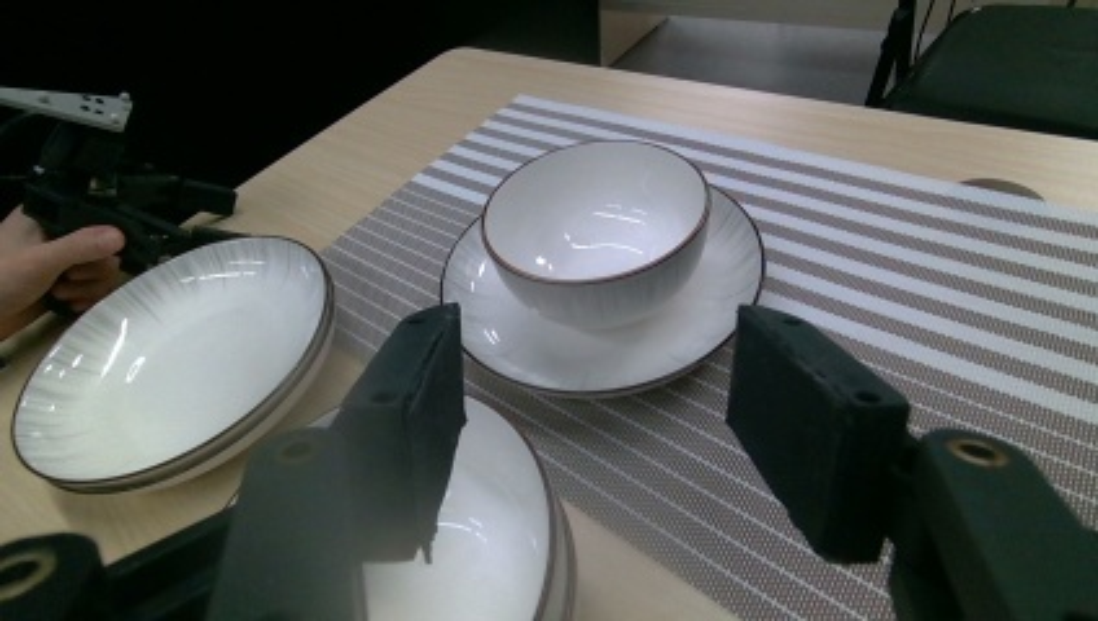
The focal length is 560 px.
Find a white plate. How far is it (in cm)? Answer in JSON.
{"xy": [565, 360], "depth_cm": 30.3}
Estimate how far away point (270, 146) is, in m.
1.272
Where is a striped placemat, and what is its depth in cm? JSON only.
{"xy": [938, 270], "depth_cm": 30.8}
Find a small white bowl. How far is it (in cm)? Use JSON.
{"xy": [596, 213], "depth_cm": 30.9}
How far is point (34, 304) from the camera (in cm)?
39.9
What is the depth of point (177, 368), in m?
0.355
